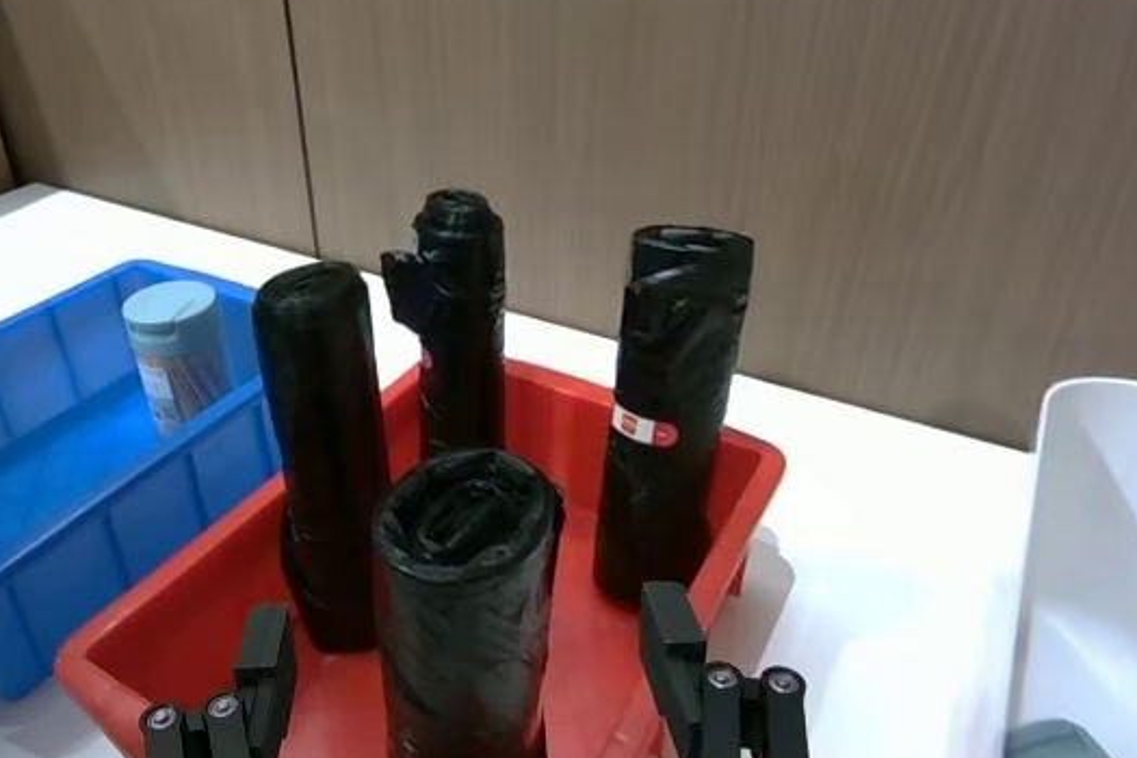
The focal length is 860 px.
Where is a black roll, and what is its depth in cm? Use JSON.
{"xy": [466, 529], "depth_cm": 19.8}
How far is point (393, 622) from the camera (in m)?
0.198
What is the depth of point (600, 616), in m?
0.371
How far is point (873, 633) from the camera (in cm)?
36.6
